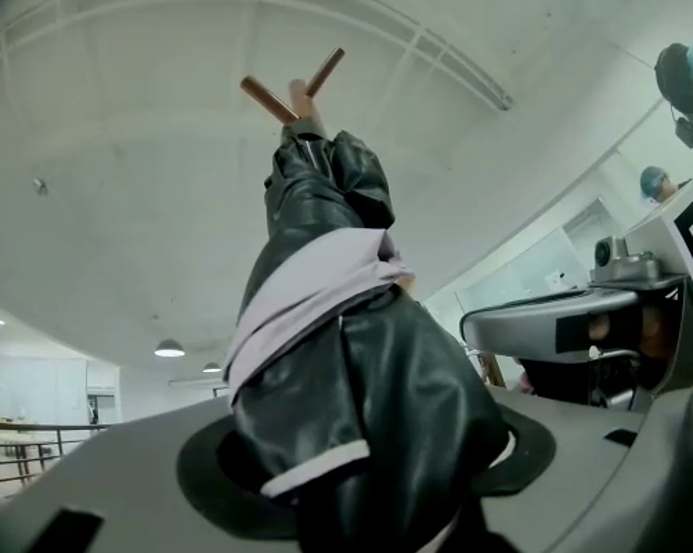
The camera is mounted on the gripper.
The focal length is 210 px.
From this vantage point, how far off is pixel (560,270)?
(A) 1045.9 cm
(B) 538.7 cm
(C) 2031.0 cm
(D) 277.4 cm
D

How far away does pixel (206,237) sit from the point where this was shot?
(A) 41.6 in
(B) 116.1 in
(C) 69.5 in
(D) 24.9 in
B

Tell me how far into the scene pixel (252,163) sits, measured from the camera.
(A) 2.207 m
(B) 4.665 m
A

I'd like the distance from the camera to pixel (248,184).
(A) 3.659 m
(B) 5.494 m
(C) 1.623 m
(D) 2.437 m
D

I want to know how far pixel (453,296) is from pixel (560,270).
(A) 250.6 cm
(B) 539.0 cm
A

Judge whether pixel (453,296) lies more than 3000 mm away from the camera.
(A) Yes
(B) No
A

